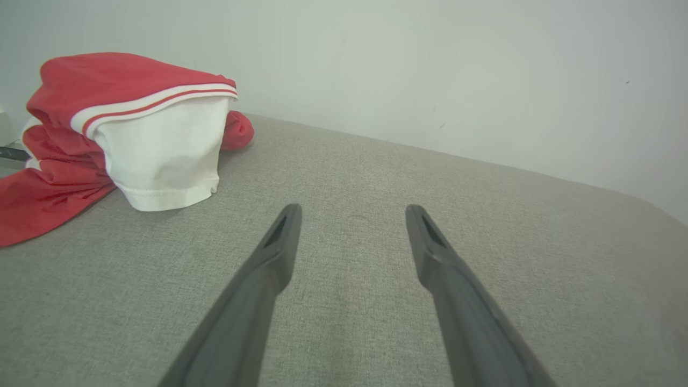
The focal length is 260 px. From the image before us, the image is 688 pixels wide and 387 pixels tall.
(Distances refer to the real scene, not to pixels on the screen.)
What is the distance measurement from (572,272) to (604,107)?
0.599 meters

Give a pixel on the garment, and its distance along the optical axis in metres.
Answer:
(135, 135), 0.203 metres

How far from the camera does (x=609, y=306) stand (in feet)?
0.781

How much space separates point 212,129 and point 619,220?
1.863 ft

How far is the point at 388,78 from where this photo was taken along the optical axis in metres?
0.578

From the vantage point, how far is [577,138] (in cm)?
64.1

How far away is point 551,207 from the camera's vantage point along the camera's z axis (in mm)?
359

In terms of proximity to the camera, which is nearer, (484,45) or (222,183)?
(222,183)

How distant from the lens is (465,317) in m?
0.065

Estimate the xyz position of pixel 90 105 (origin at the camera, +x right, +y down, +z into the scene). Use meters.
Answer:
(-0.197, -0.078, 0.190)

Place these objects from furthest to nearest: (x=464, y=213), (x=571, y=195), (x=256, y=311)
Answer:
(x=571, y=195) → (x=464, y=213) → (x=256, y=311)

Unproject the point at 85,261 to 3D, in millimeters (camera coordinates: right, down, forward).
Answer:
(-194, 42, 184)

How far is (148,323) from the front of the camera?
0.536 feet

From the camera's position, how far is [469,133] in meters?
0.644

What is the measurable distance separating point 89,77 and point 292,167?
0.196 metres

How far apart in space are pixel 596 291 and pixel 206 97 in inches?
16.92

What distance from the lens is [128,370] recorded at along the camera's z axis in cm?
14.5

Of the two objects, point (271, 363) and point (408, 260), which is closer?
point (271, 363)
